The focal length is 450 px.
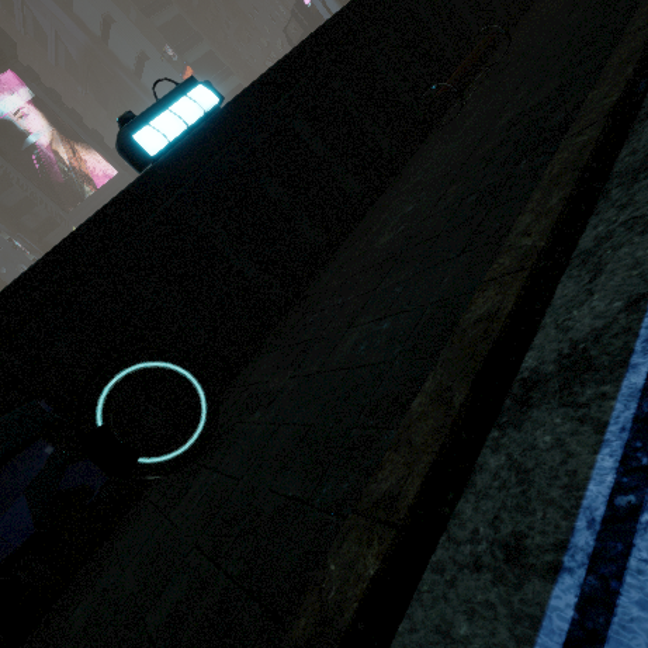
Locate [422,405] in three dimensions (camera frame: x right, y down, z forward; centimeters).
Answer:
(40, 33, 178)

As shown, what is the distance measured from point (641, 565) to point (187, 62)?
80884 millimetres

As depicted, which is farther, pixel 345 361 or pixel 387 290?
pixel 387 290

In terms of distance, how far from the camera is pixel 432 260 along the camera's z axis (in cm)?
295

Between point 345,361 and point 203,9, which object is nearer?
point 345,361

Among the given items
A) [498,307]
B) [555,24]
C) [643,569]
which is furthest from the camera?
[555,24]

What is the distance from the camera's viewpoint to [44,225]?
54.6 m

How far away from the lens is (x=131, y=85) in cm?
7566

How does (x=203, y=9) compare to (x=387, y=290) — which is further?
(x=203, y=9)

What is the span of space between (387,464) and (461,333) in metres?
0.68

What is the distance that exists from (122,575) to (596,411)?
3047mm

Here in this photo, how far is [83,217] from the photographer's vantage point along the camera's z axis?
5367 centimetres

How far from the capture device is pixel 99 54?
74.5m

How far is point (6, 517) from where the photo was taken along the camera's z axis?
295cm

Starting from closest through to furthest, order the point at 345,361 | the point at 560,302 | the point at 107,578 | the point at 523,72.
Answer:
the point at 560,302, the point at 345,361, the point at 107,578, the point at 523,72

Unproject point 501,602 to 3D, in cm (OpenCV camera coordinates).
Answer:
(41, 65, 99)

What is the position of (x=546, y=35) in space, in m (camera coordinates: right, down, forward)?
(2.70, -3.45, 5.69)

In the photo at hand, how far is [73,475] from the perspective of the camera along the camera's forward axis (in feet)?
10.7

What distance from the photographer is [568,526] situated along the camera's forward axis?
101 centimetres

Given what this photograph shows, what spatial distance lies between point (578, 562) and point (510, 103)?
15.1ft

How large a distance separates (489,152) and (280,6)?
89135 millimetres

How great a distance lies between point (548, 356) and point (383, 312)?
1462 millimetres

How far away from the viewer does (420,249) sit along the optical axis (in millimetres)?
3285
